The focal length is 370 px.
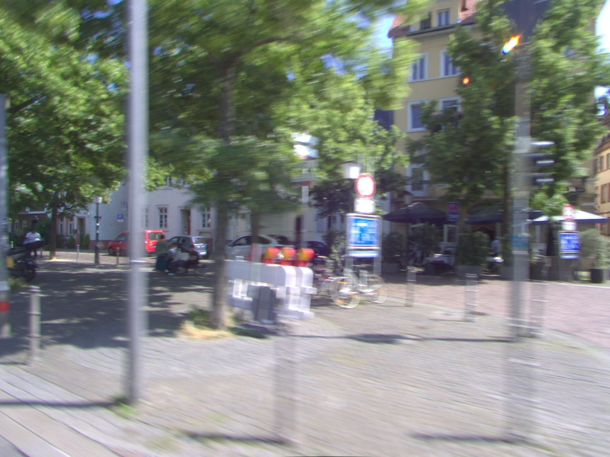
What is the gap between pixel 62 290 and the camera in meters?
10.3

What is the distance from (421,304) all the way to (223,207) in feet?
18.2

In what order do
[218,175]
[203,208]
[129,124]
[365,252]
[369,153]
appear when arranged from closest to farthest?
[129,124]
[203,208]
[218,175]
[369,153]
[365,252]

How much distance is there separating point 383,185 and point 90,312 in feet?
40.2

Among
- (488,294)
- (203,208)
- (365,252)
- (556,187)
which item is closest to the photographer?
(203,208)

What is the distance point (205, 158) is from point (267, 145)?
160 cm

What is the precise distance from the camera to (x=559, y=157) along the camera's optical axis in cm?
1203

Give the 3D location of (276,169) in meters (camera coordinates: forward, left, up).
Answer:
(6.57, 0.48, 0.99)

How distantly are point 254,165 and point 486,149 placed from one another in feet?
39.3

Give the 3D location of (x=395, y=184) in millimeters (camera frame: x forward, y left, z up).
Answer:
(16000, -3924, 1820)

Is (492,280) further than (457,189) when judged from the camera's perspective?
No

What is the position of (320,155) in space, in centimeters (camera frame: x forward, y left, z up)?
(1198, -52, 224)

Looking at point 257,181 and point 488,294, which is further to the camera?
point 488,294

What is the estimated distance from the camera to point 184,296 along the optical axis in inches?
372

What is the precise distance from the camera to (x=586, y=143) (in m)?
12.2

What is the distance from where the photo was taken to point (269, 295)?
5.95 m

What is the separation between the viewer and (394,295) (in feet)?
33.8

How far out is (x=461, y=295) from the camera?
1013 cm

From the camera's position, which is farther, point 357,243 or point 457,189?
point 457,189

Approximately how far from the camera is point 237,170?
553 centimetres

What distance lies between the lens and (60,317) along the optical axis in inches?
280

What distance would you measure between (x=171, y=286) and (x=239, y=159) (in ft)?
22.6

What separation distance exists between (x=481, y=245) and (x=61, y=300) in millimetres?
14292
